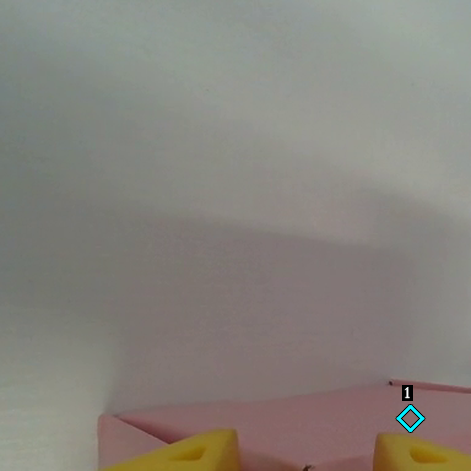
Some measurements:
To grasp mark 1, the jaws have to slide right.
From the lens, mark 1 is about 155 mm away.
